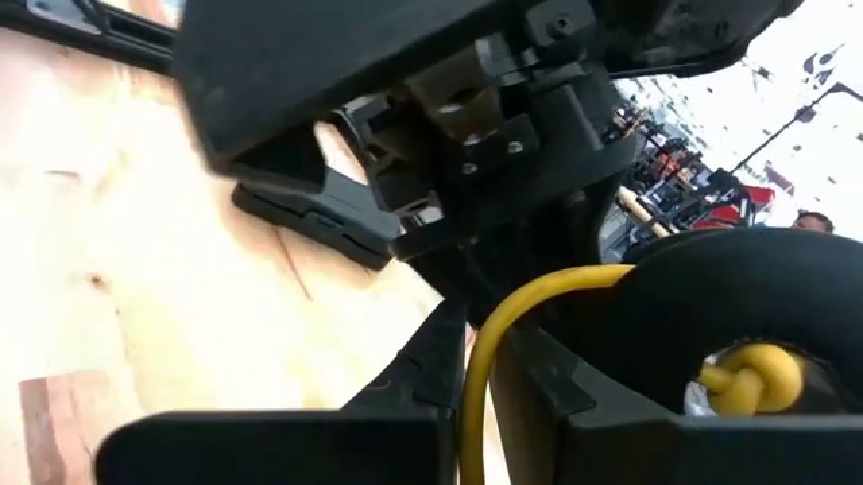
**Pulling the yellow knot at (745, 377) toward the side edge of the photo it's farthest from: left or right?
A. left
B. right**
A.

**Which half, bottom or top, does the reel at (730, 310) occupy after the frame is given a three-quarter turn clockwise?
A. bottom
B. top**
B.

